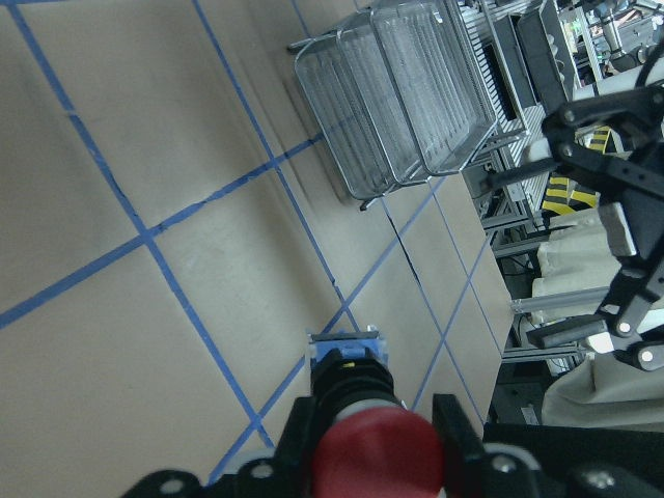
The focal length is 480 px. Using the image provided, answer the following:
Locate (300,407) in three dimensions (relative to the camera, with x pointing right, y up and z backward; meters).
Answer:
(-0.010, -0.047, -0.143)

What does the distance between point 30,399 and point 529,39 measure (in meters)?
1.95

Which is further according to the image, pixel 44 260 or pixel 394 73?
pixel 394 73

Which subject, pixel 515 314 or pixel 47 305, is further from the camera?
pixel 515 314

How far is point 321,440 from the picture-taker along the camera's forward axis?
129 mm

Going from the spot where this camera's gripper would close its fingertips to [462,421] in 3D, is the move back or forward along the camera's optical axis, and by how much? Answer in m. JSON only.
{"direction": "back", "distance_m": 0.030}

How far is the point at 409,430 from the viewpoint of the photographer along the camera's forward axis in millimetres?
126

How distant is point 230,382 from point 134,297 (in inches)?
5.69

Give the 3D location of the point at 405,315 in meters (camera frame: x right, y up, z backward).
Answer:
(0.128, -0.118, -0.876)

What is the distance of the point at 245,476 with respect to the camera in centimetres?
10.9

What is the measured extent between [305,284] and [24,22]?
42.0cm

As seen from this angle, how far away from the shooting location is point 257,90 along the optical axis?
0.67m

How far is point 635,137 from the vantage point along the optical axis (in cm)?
25.7

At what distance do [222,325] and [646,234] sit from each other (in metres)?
0.41

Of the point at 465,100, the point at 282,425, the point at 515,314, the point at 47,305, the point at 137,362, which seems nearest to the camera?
the point at 47,305

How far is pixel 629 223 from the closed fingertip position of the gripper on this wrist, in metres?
0.18

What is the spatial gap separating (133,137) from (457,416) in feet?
1.51

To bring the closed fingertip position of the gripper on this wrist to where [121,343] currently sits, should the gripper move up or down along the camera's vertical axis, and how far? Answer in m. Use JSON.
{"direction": "down", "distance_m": 0.027}

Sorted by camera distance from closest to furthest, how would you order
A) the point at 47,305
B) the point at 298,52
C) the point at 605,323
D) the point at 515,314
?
the point at 605,323 < the point at 47,305 < the point at 298,52 < the point at 515,314

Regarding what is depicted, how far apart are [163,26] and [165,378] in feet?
1.29

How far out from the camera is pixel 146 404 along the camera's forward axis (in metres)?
0.44

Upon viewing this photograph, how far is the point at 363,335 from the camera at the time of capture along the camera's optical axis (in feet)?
0.62

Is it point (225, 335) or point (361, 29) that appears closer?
point (225, 335)

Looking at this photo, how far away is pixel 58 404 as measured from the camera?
384 mm

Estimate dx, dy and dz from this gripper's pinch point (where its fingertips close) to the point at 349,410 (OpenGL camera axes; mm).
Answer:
(-8, 11, 21)

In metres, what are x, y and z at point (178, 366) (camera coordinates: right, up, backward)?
(-0.155, -0.115, -0.479)

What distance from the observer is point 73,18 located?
46.5 centimetres
